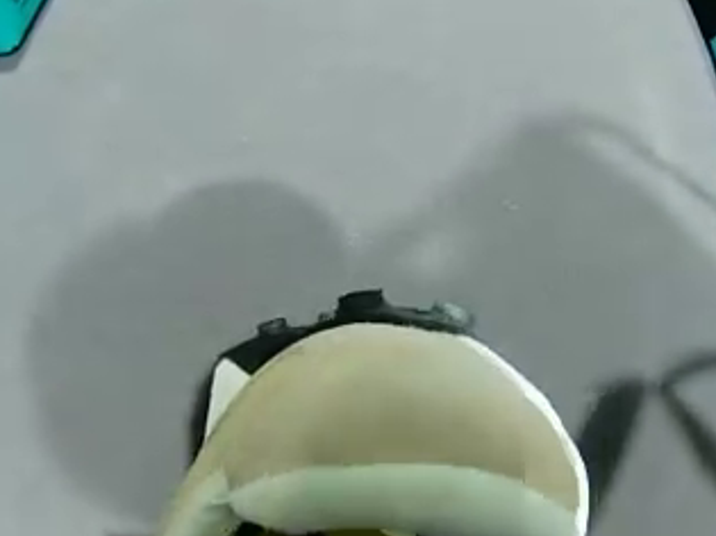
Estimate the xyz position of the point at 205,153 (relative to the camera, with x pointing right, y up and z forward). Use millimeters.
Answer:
(-56, 44, 172)

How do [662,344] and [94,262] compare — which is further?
[662,344]

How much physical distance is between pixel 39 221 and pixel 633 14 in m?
0.335

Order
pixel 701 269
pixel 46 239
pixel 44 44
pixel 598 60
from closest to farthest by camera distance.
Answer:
pixel 46 239 < pixel 44 44 < pixel 701 269 < pixel 598 60

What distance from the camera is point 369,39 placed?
0.195 meters

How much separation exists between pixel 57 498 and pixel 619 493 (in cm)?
22.1

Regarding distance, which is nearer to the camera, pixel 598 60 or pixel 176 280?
pixel 176 280

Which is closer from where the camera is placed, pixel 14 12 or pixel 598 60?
pixel 14 12

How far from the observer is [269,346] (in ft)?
0.510

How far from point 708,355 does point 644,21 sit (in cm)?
20.3

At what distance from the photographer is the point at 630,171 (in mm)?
201

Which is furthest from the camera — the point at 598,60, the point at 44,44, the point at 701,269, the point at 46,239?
the point at 598,60

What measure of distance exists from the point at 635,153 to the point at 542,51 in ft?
0.218

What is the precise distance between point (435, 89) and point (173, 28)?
116 mm

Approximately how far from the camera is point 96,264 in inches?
6.14

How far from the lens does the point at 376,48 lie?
19.5cm

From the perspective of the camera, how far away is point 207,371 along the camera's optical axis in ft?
0.503

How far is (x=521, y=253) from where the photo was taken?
0.180 meters

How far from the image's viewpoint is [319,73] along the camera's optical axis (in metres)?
0.187

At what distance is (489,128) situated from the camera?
19.2 cm

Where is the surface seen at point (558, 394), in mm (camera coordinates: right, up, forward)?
(78, -46, 169)

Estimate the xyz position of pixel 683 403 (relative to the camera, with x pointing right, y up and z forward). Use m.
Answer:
(0.151, -0.055, 0.178)

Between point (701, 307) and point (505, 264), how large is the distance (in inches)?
4.45
